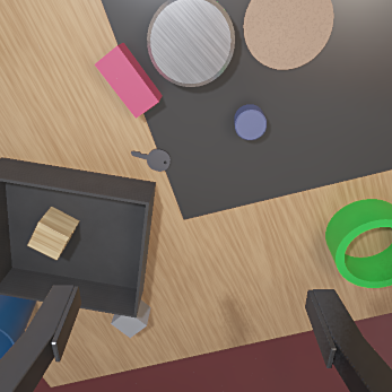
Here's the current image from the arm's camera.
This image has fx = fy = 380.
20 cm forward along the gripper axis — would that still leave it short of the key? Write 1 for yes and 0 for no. 1
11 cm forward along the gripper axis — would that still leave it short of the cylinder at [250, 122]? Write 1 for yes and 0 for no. 1
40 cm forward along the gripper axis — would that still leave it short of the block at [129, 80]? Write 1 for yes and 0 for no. 0
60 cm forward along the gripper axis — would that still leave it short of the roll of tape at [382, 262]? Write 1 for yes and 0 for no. 0
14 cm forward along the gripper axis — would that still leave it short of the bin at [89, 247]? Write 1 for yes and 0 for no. 1
